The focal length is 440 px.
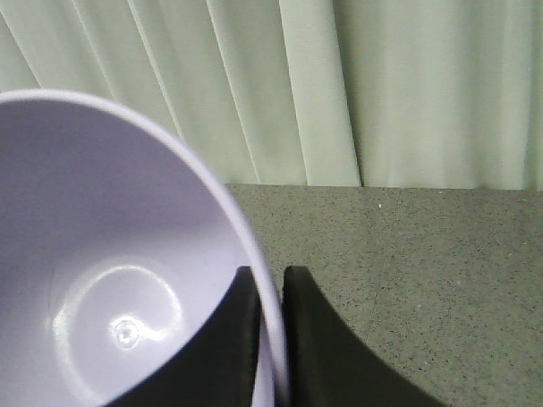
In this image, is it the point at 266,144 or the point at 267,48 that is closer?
the point at 267,48

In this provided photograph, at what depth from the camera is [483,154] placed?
0.636m

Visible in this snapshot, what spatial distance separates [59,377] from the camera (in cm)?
15.6

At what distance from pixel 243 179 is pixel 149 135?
0.703 metres

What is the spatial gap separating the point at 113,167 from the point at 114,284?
48mm

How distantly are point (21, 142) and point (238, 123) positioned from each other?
647mm

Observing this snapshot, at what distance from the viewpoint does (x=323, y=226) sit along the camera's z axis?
66.7 centimetres

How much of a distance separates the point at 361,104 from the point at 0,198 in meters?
0.594

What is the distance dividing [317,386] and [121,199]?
0.357 ft

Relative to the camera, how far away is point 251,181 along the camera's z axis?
81.8 centimetres

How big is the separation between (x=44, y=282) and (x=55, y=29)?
72.7cm

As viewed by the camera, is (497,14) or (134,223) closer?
(134,223)

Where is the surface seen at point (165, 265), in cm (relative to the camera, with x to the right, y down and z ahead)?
(-3.9, 2.3, 16.4)

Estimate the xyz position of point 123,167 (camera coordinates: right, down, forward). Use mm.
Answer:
(-47, -12, 142)

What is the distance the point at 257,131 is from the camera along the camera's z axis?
0.741 metres

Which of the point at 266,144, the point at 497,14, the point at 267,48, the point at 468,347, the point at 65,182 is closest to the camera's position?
the point at 65,182

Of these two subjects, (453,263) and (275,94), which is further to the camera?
(275,94)

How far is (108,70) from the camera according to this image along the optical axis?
765 millimetres

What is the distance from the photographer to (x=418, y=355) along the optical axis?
46.3 centimetres

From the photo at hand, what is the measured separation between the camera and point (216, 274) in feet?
0.498

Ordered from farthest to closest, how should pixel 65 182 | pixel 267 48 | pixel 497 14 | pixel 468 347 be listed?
pixel 267 48, pixel 497 14, pixel 468 347, pixel 65 182

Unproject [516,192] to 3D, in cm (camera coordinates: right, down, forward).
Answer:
(35.1, -1.6, 63.3)

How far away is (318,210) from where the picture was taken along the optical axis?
2.302 ft
